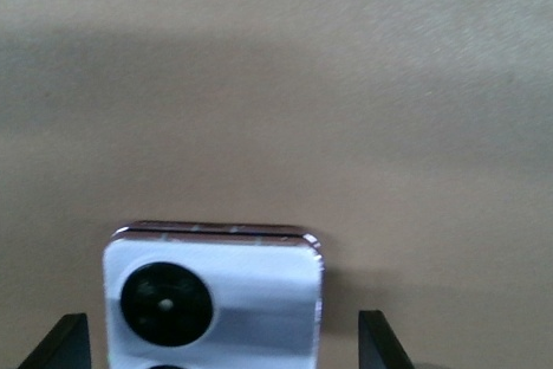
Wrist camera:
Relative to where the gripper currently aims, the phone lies 0 centimeters left and 1 centimeter up.
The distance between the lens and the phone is 15 centimeters.
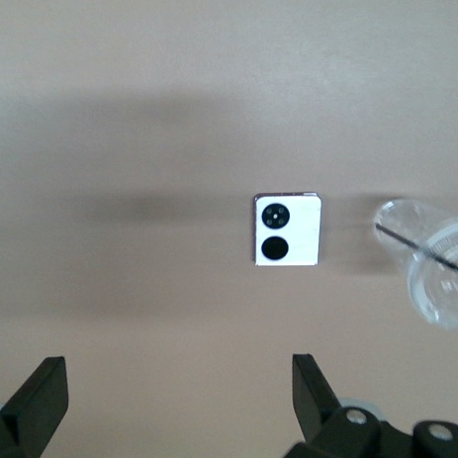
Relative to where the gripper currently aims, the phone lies 11 centimeters right and 3 centimeters up.
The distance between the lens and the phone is 45 centimeters.
